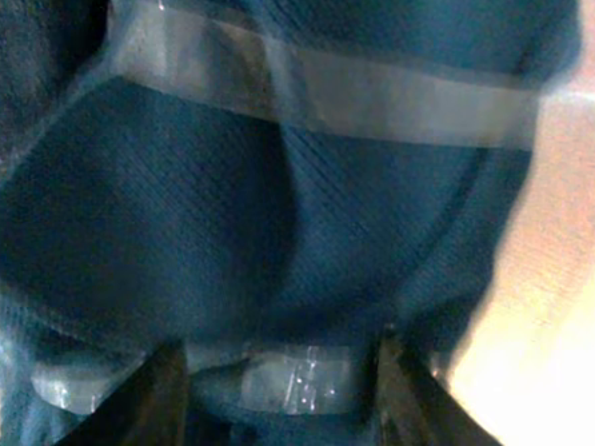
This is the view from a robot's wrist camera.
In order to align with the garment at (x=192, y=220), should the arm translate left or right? Left for the garment at (x=192, y=220).
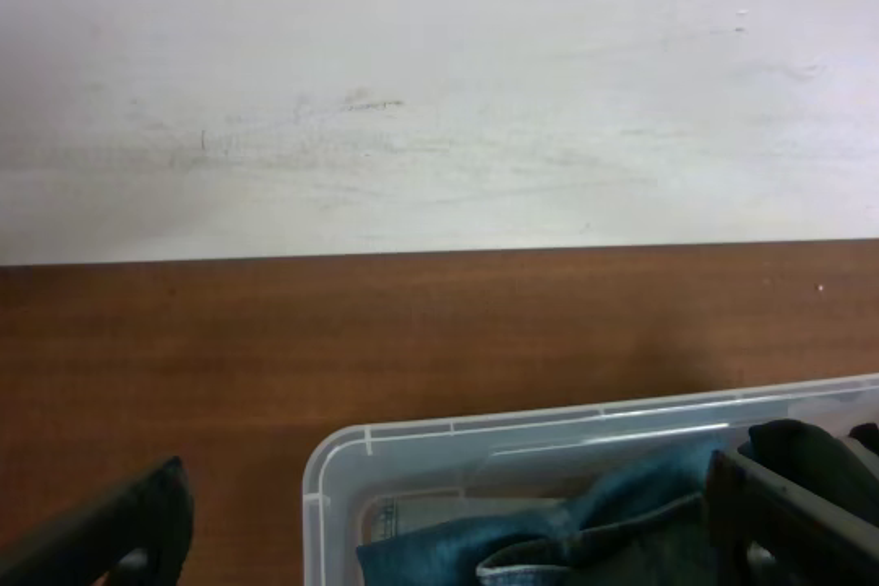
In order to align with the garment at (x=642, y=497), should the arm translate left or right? Right for the garment at (x=642, y=497).
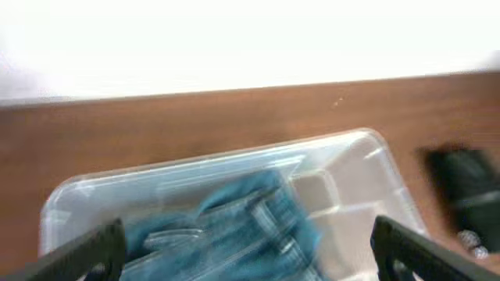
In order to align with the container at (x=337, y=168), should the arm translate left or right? Right for the container at (x=337, y=168).
